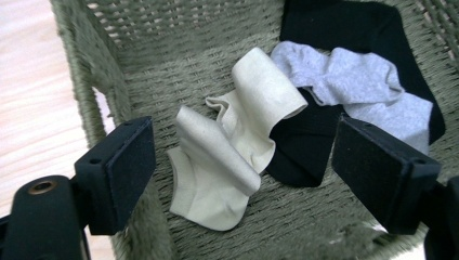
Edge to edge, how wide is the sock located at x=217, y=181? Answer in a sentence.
The estimated width of the sock located at x=217, y=181 is 9.3 centimeters.
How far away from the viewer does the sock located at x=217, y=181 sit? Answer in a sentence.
The image puts the sock located at x=217, y=181 at a depth of 23.3 centimeters.
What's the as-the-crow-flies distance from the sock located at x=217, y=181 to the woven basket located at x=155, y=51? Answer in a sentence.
Measured in 3D, the distance from the sock located at x=217, y=181 to the woven basket located at x=155, y=51 is 16.1 centimeters.
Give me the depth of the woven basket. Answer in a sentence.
The woven basket appears at a camera distance of 26.6 centimeters.
